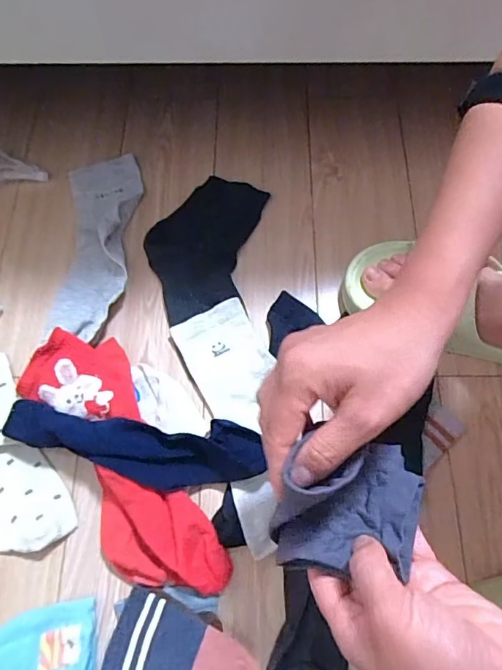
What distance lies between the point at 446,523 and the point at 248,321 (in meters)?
0.278

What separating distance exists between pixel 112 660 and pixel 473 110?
488mm

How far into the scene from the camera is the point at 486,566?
432 millimetres

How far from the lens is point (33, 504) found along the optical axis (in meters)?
0.461

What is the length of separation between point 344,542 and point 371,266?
0.301 m

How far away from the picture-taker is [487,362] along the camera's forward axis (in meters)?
0.504

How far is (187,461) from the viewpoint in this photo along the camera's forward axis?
44.5cm

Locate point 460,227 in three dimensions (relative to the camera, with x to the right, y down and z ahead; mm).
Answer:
(120, -62, 268)

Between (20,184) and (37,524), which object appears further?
(20,184)

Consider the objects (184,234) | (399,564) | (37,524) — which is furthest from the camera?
(184,234)

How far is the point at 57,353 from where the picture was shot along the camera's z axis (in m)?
0.483

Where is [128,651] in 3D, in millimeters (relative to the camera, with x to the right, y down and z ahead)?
(-101, 260, 400)

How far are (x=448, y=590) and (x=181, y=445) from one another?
0.250m

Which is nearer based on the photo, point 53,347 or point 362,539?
point 362,539

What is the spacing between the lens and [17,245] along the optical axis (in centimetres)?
57.5

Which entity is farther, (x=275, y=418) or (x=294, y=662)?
(x=294, y=662)

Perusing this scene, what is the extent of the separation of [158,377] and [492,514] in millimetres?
352

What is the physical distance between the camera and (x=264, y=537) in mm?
437

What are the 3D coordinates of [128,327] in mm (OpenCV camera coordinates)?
(-135, -8, 528)

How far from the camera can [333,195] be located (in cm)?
58.1

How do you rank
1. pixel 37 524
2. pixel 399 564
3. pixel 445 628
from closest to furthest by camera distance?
pixel 445 628
pixel 399 564
pixel 37 524

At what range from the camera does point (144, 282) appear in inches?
21.38

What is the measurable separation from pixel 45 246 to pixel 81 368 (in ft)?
0.612
